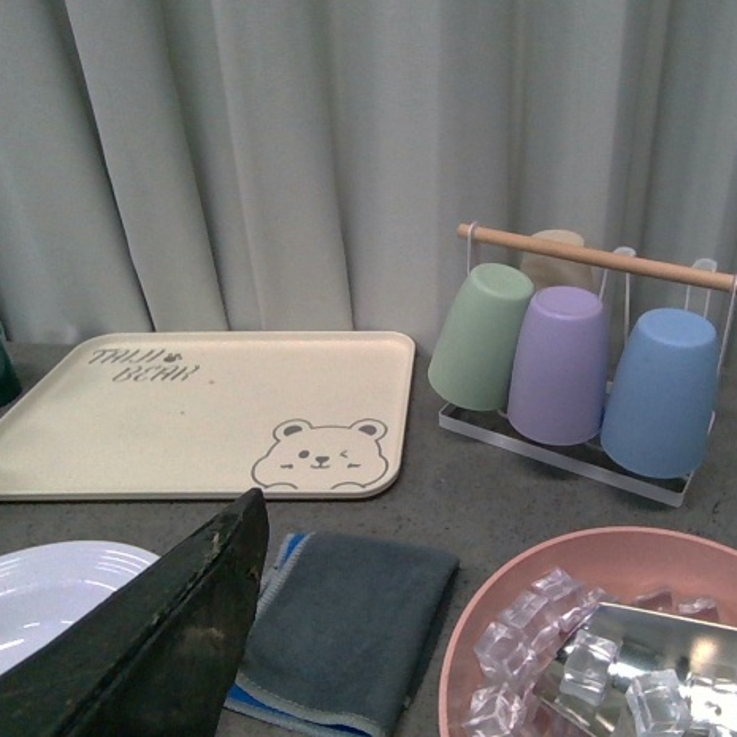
Query: Which half of the photo could you skip when looking for the part of the pink bowl near (628, 561), right or left?
Result: left
Query: Would the left arm have the shorter reach to the plate near (22, 598), if arms stood at the photo's left and right edges?
Result: yes
